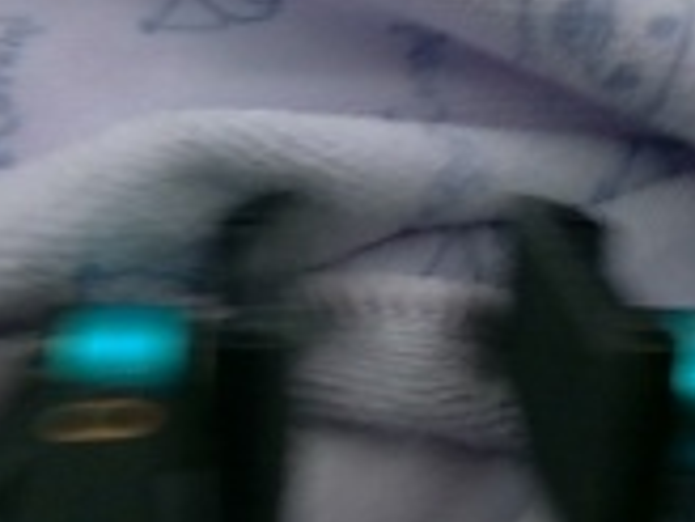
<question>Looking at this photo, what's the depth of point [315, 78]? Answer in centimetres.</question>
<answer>approx. 11.5 cm</answer>
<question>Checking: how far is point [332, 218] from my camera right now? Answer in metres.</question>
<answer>approx. 0.100 m</answer>
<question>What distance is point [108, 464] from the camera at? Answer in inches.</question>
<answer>approx. 2.5 in</answer>
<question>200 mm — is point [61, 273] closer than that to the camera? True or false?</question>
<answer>true</answer>
